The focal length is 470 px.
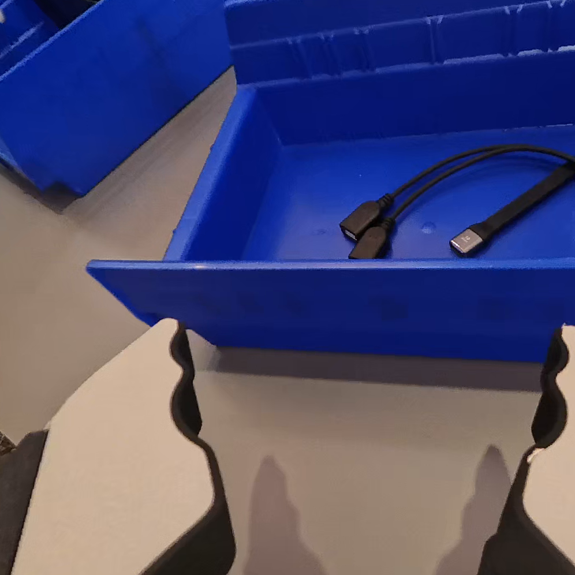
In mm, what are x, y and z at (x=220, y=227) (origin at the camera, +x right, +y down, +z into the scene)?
(-39, -35, 329)

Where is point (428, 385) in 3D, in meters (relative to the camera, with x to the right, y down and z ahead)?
(0.079, 0.056, 0.241)

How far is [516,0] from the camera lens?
0.275 metres

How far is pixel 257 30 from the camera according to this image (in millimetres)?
346

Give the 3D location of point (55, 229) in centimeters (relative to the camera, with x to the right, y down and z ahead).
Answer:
(-19.0, -4.2, 45.1)

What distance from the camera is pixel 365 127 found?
367 mm

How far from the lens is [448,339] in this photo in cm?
22.0

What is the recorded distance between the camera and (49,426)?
9.1 cm

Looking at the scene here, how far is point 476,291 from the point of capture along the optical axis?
0.572ft

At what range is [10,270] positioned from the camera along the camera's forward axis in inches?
17.22

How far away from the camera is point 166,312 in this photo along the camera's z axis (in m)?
0.266

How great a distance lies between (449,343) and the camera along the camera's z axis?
8.83 inches

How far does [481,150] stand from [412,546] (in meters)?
0.256
